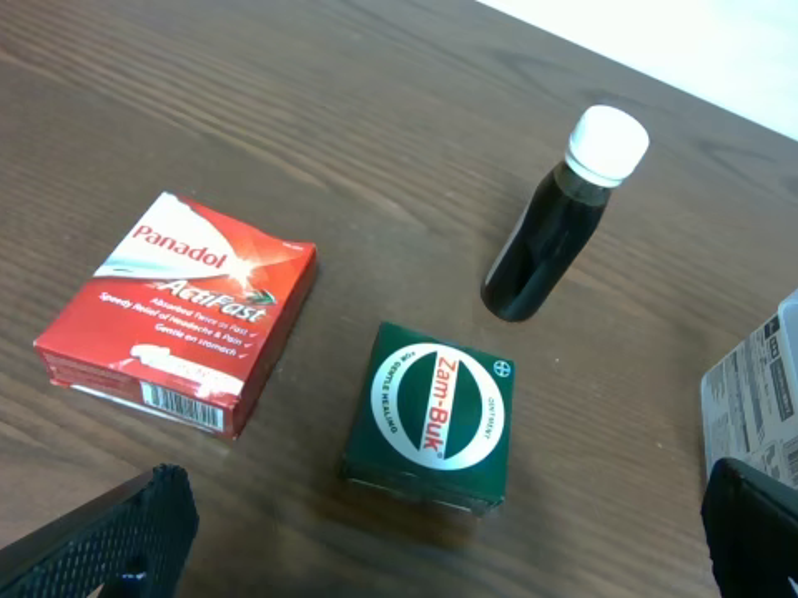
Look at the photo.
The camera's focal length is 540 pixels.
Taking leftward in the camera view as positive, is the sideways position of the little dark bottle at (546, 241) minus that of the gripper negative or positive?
negative

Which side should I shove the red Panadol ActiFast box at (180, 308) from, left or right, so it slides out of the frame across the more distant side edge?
left

